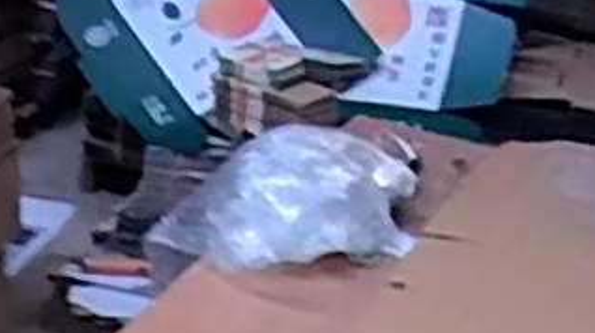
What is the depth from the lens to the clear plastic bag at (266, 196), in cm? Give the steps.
Opposite edges: (167, 213), (413, 195)
Physical size across the line of sight ≈ 30.7 cm
Size in pixels = √((413 − 167)² + (213 − 195)²) = 247 px
Focal length ≈ 1160 px
Depth = focal length × physical size / size in pixels = 1160 × 30.7 / 247 = 144.2 cm
